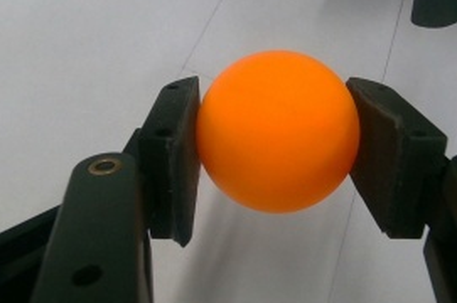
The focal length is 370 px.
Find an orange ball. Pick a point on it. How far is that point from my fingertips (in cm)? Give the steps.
Where the fingertips would meet: at (265, 124), depth ≈ 10.8 cm
Orange ball: at (277, 118), depth ≈ 7.1 cm
Forward = object depth - fingertip depth = 7.1 - 10.8 = -3.7 cm
Right of the fingertips ≈ 0.1 cm
Down from the fingertips ≈ 0.1 cm
Straight-line distance = √(forward² + right² + down²) = √((-3.7)² + 0.1² + 0.1²) = 3.7 cm
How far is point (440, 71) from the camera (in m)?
0.19
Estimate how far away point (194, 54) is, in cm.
17.5
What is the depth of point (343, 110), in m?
0.07
